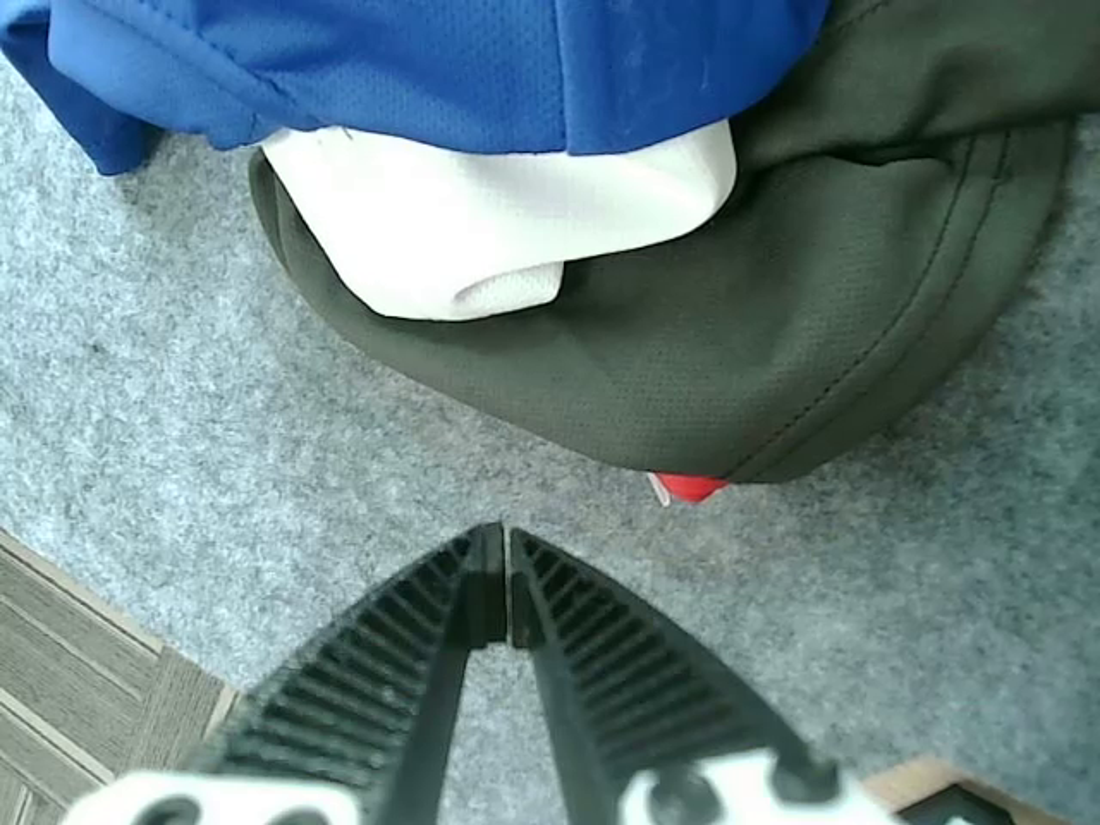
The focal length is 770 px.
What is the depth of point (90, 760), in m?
1.207
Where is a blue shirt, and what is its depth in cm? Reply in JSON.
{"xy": [518, 67], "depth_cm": 12.0}
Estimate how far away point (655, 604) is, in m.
0.204
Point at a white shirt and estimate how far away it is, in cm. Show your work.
Location: (501, 226)
Endpoints: (308, 225), (708, 218)
Size in the image = √((708 - 308)² + (225 - 218)²) = 400 px
Actual size ≈ 8.4 cm
Depth = focal length × actual size / size in the image = 770 × 8.4 / 400 = 16.2 cm
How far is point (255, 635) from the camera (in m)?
0.246
